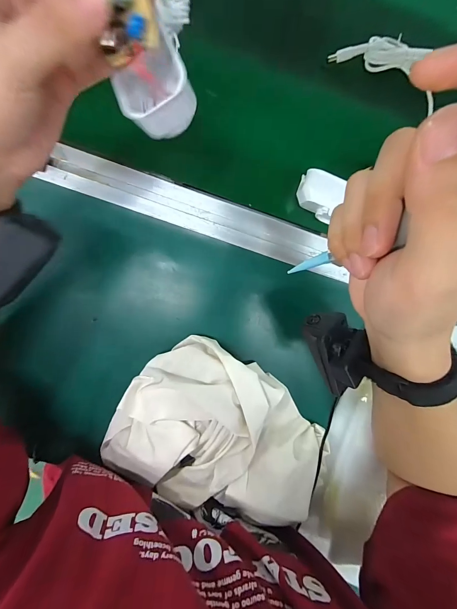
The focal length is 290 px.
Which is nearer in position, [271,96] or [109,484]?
[109,484]

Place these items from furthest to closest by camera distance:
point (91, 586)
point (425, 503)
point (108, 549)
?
point (425, 503) > point (108, 549) > point (91, 586)

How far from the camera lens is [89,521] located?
0.721ft

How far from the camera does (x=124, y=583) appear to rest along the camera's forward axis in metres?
0.18

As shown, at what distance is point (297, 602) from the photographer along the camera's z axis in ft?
0.69

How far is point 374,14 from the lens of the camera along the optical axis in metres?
0.30

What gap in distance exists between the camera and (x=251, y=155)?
0.33 meters

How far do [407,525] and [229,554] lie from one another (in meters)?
0.15

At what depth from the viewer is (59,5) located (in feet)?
0.42

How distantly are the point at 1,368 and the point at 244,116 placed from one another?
0.38 meters

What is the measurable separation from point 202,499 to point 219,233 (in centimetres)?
28.2

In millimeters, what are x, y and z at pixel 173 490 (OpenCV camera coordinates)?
(-60, 201, 309)

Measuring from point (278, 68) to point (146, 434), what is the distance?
1.299 ft

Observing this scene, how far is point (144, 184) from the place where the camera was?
0.30 m

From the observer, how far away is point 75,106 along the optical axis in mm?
269

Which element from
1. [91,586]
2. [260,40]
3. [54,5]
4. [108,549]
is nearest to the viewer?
[54,5]

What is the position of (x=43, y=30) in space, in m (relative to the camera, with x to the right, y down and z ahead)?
(-0.082, -0.123, 0.128)

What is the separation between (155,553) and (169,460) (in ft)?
0.27

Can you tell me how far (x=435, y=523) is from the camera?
225 mm

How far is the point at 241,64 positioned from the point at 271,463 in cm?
41.1

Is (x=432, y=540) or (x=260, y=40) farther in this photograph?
(x=260, y=40)

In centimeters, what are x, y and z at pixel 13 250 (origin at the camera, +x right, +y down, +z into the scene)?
(-13.1, -3.3, 17.5)
